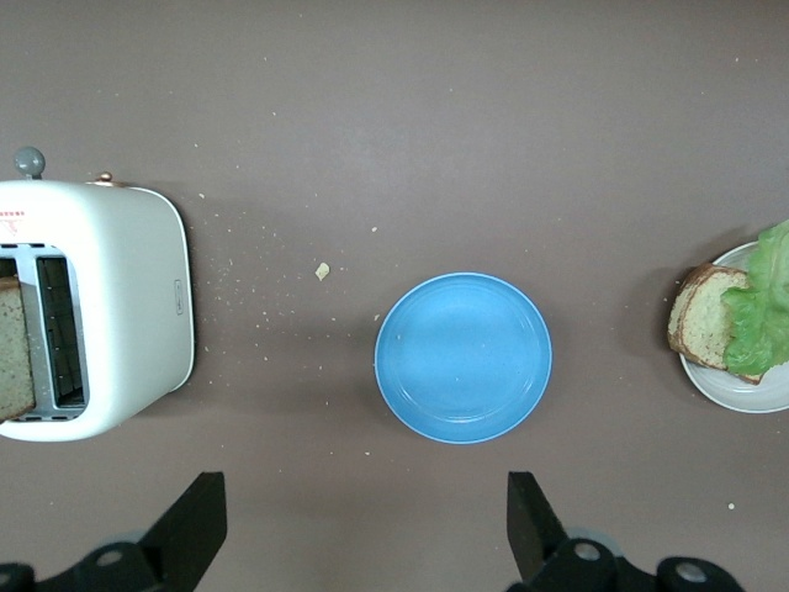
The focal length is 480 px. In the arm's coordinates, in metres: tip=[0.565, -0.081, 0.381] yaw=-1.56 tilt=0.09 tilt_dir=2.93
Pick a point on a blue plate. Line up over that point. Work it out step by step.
Blue plate: at (464, 342)
Where the gripper would land: (396, 294)
Offset right in the picture ≈ 0.076 m
Offset up in the picture ≈ -0.057 m
Picture right, in the arm's axes = (cos(yaw), sin(yaw)) = (cos(-1.56), sin(-1.56)) = (0.011, -1.000)
Picture up, in the arm's axes = (-sin(yaw), cos(yaw)) = (1.000, 0.011)
Move = offset right × picture right + offset up × picture up = 0.076 × (0.011, -1.000) + (-0.057) × (1.000, 0.011) = (-0.056, -0.077) m
Target = tip + move = (0.565, -0.081) + (-0.056, -0.077) = (0.509, -0.158) m
Length of the move = √((-0.056)² + (-0.077)²) = 0.095 m
Lined up before moving (within 0.02 m)? 0.095 ≥ 0.02, so no
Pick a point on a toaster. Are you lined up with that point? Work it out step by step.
Toaster: at (96, 255)
Where the gripper would land: (396, 294)
Offset right in the picture ≈ -0.239 m
Offset up in the picture ≈ 0.063 m
Picture right, in the arm's axes = (cos(yaw), sin(yaw)) = (cos(-1.56), sin(-1.56)) = (0.011, -1.000)
Picture up, in the arm's axes = (-sin(yaw), cos(yaw)) = (1.000, 0.011)
Move = offset right × picture right + offset up × picture up = -0.239 × (0.011, -1.000) + 0.063 × (1.000, 0.011) = (0.060, 0.240) m
Target = tip + move = (0.565, -0.081) + (0.060, 0.240) = (0.625, 0.159) m
Length of the move = √(0.060² + 0.240²) = 0.247 m
Lined up (within 0.02 m)? 0.247 ≥ 0.02, so no
